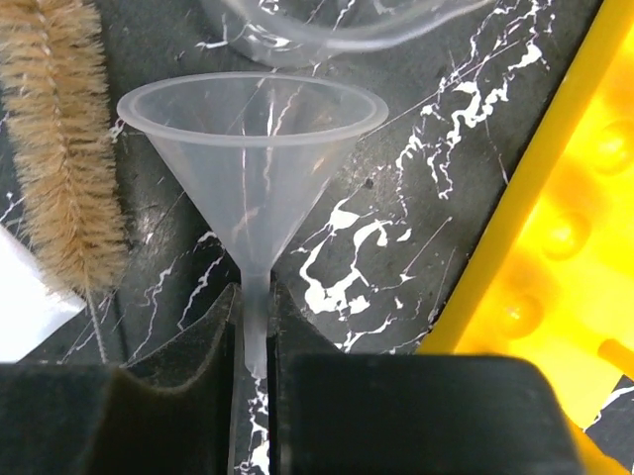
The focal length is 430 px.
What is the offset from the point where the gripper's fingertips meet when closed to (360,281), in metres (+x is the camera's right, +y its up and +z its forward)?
(0.037, 0.003, 0.011)

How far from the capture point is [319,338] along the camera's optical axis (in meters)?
0.094

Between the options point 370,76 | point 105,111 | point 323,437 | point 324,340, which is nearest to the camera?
point 323,437

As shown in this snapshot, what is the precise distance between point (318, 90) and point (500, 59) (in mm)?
63

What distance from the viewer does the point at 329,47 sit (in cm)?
13.4

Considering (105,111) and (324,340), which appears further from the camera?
(105,111)

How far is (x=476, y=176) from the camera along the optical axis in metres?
0.156

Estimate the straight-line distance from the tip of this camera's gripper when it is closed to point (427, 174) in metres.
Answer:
0.072

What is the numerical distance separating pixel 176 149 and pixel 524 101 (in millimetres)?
120

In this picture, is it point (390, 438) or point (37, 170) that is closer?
point (390, 438)

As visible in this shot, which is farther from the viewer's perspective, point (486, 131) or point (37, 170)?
point (486, 131)

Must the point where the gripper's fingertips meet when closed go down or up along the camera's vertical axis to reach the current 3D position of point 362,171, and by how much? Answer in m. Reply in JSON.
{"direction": "up", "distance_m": 0.041}

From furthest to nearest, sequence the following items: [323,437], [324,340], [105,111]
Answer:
1. [105,111]
2. [324,340]
3. [323,437]

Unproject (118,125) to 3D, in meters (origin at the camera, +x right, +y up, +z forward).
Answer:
(-0.061, 0.035, 0.127)

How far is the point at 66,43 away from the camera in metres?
0.104

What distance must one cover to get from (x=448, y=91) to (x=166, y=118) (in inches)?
3.56

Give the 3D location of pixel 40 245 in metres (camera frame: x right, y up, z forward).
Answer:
(-0.079, -0.002, 0.116)

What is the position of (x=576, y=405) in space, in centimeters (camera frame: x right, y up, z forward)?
(10.1, -6.6, 17.6)

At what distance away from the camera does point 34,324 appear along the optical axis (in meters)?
0.138

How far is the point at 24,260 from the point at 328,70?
0.116 meters

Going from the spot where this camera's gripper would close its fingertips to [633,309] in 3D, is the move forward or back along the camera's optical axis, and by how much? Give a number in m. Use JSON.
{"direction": "forward", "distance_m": 0.020}

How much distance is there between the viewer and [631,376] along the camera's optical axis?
16.0cm

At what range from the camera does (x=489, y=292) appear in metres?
0.154

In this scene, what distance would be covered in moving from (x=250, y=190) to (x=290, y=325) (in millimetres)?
33

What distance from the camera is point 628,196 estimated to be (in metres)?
0.153

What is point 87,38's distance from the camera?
0.107 meters

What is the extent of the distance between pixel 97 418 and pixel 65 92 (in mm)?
105
